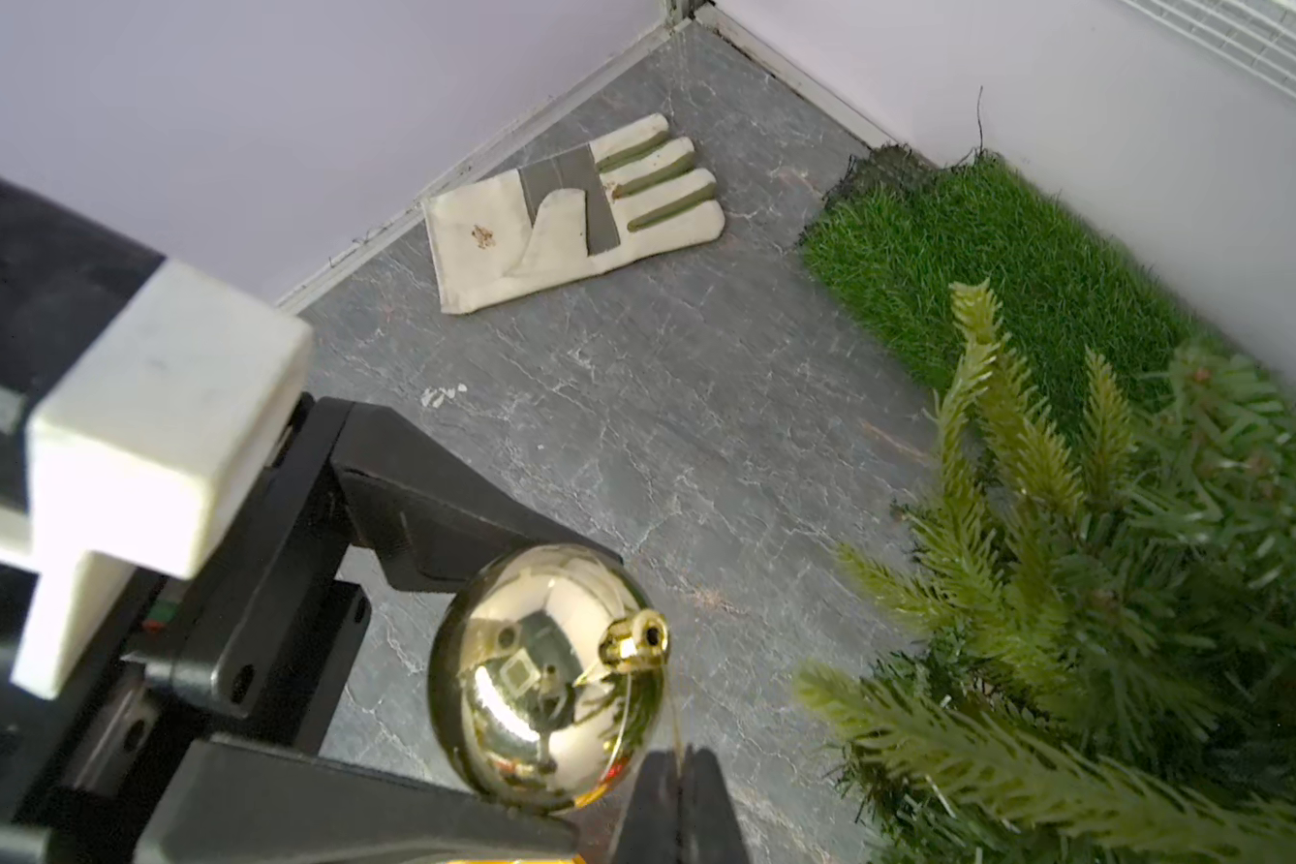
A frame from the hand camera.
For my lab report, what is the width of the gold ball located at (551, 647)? Close to 5.5 centimeters.
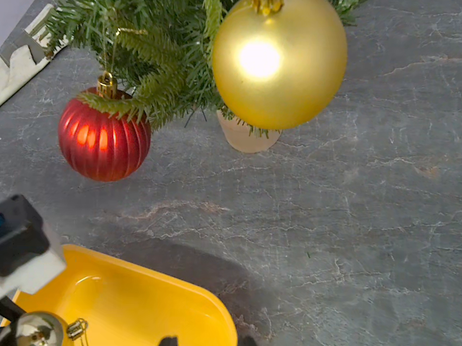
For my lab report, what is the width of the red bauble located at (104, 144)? Close to 3.9 centimeters.
